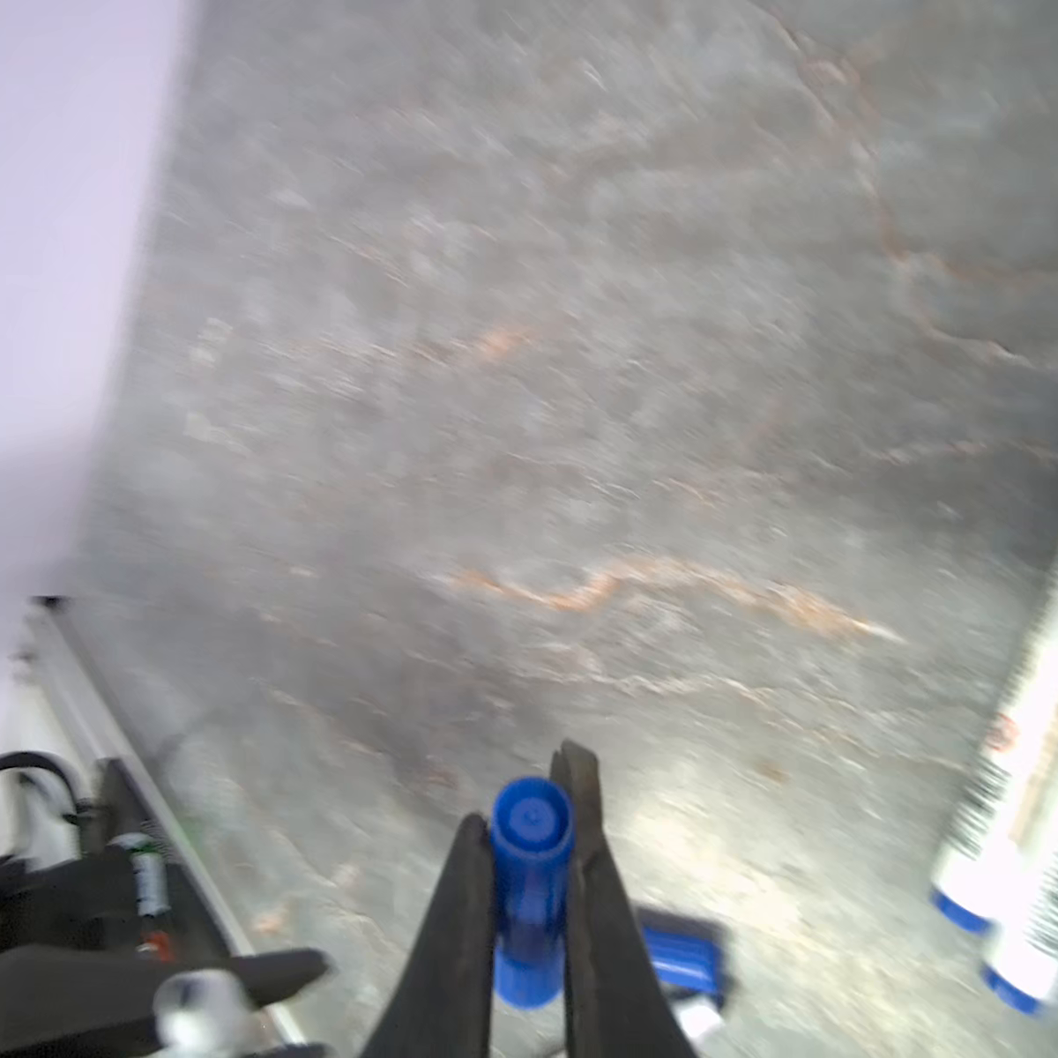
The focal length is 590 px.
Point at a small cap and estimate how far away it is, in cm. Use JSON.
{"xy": [528, 908], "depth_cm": 8.2}
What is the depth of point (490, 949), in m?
0.07
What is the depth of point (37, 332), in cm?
49.8
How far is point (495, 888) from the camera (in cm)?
8.2
